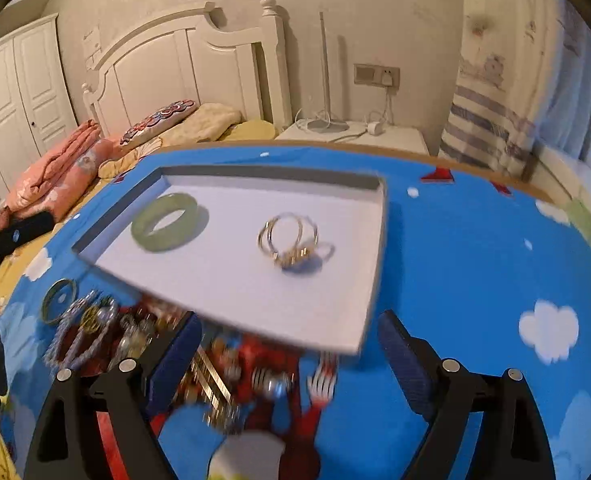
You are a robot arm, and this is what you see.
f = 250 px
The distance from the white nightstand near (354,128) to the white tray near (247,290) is 82 centimetres.
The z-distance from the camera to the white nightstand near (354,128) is 83 centimetres.
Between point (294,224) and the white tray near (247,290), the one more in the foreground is the white tray near (247,290).
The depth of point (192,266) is 20 centimetres.
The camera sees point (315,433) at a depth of 10 centimetres.
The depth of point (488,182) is 26 centimetres.
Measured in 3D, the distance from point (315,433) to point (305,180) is 22 centimetres.
